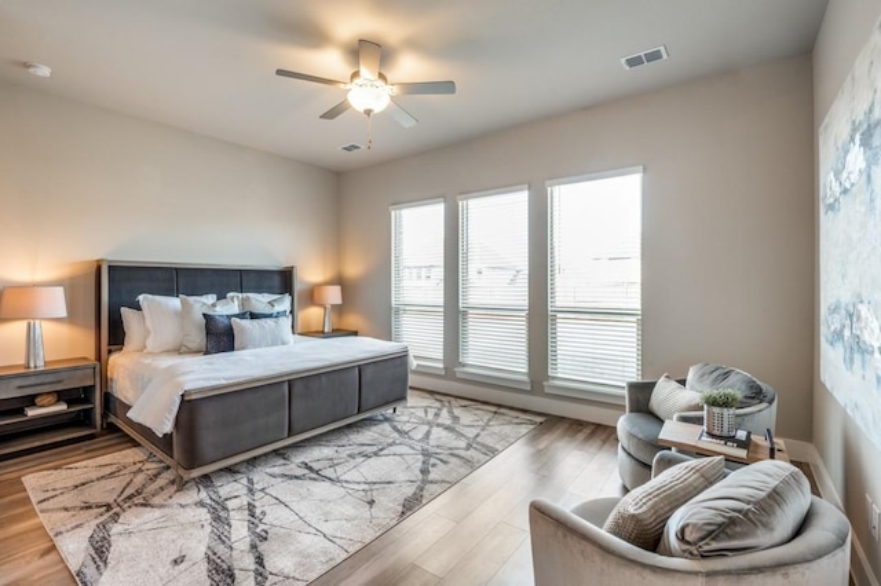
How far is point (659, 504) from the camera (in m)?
1.313
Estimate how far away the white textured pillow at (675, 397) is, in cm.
278.9
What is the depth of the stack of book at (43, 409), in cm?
343.8
